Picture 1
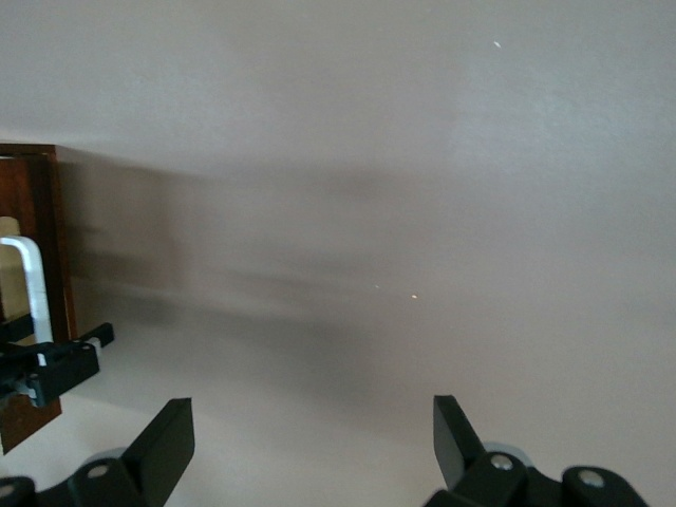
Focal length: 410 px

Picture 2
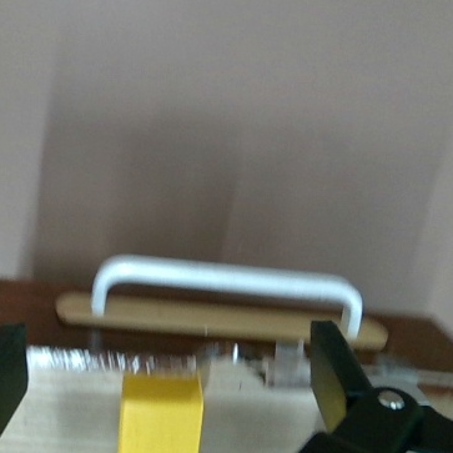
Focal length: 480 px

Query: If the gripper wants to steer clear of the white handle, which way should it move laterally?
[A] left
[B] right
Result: A
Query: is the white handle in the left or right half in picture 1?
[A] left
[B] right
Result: A
